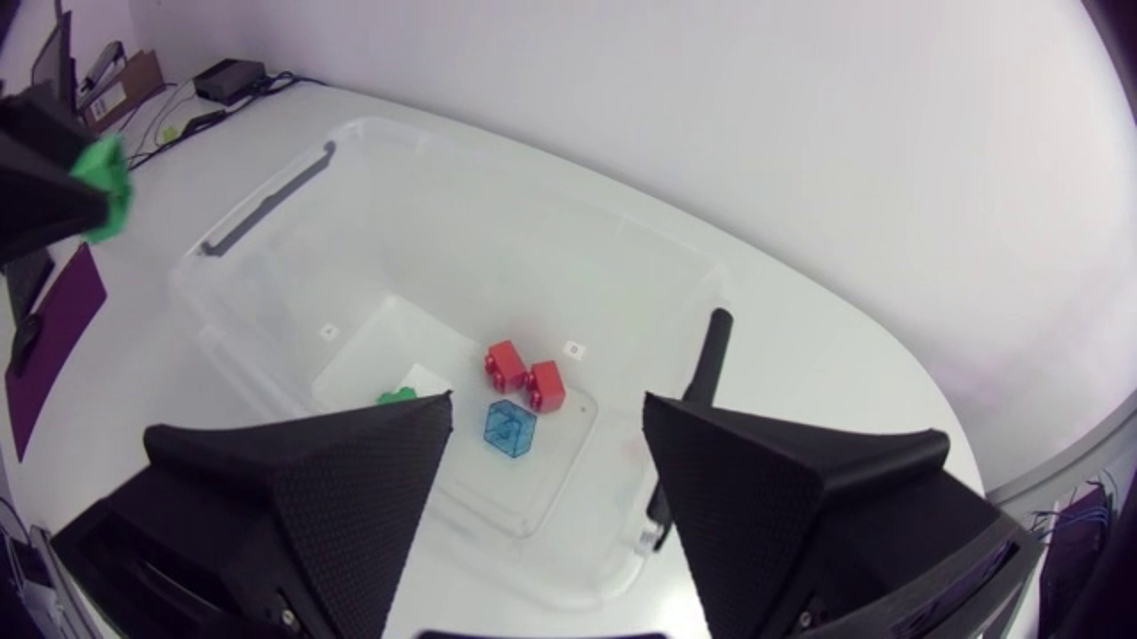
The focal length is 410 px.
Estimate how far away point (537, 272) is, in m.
0.274
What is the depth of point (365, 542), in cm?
6.0
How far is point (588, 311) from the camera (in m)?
0.276
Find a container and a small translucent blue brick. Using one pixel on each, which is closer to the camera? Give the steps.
Container: at (404, 256), depth ≈ 32.7 cm
Small translucent blue brick: at (510, 423), depth ≈ 28.2 cm
Comparison: 28.2 < 32.7
Closer to the camera: small translucent blue brick
